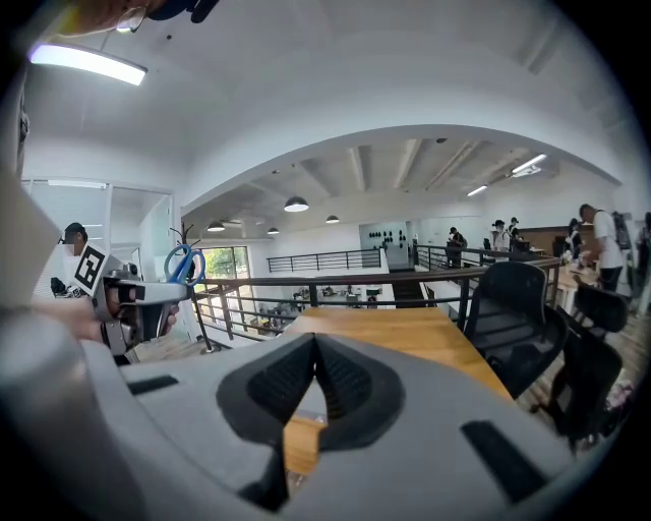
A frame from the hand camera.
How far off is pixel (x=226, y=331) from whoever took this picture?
Somewhere near 204 centimetres.

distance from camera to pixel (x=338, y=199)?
Its depth is about 619 centimetres.

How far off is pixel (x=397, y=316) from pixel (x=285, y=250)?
About 682 centimetres apart.

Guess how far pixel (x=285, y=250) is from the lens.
Around 734 centimetres.

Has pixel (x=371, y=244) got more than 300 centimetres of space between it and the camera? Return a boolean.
true

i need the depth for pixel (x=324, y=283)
That's 135 centimetres.

